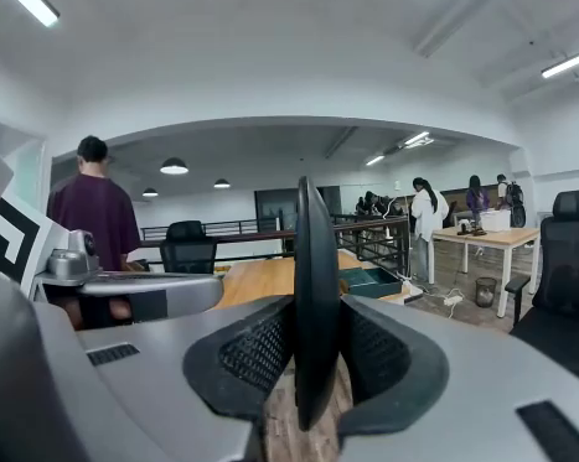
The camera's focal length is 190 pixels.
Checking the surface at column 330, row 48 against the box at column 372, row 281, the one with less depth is the box at column 372, row 281.
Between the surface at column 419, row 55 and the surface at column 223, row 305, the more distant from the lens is the surface at column 419, row 55.
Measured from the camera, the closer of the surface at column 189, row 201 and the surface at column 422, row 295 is the surface at column 422, row 295.
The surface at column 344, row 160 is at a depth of 6.8 m.
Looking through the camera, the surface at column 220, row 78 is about 1.7 m away.
